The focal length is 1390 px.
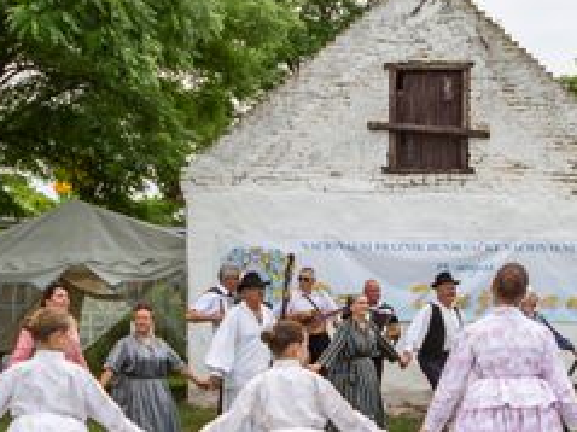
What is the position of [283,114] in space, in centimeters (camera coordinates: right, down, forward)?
(-5, -138, 1918)

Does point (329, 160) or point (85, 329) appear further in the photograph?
point (85, 329)

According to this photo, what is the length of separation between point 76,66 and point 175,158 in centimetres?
272

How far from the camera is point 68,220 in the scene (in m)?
20.5

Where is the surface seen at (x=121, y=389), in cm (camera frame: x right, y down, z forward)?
(-154, 162, 1310)

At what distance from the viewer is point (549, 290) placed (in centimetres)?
1835

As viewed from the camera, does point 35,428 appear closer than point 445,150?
Yes

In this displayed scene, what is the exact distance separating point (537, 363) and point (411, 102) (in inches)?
466

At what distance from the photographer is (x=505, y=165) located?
740 inches

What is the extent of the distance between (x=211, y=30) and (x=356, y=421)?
40.9 feet

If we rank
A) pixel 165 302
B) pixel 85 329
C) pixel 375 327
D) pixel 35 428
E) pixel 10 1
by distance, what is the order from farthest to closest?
pixel 85 329 > pixel 165 302 > pixel 10 1 > pixel 375 327 > pixel 35 428

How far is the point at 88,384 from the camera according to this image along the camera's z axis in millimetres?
7236

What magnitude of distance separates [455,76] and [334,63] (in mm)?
1670

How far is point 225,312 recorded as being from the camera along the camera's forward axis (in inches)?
564

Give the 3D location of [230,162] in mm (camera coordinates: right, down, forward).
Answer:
(-771, -714, 19016)

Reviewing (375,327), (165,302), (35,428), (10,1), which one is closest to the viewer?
(35,428)

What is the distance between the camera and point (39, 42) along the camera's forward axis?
17526 millimetres

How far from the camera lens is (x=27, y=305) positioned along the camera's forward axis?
20.6 meters

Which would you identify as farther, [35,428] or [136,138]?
[136,138]

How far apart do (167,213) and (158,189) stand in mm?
1773

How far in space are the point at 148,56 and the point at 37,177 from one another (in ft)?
22.1

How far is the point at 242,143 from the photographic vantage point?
62.5 feet

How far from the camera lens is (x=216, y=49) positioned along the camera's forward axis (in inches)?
883
